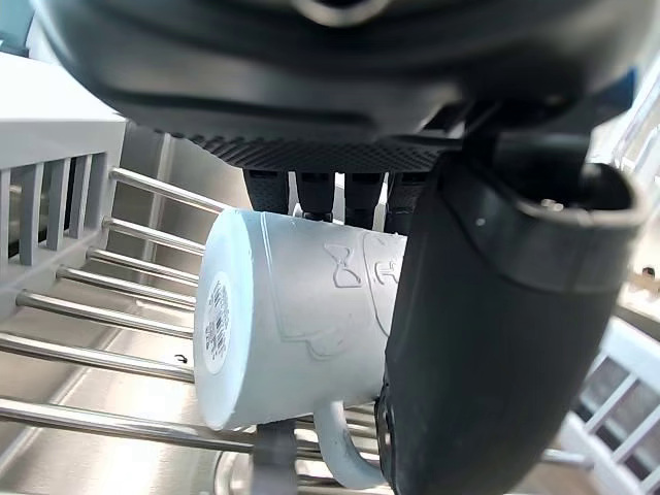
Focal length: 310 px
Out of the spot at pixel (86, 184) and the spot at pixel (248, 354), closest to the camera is the spot at pixel (248, 354).
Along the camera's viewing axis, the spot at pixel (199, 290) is 12.7 centimeters out.
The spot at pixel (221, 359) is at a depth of 9.7 centimeters.
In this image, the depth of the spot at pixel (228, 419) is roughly 8.9 centimeters.
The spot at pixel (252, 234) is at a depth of 9.1 centimeters.
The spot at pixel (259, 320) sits 8.4 centimeters from the camera.
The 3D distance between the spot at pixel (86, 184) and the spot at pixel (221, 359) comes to 16.2 centimeters.
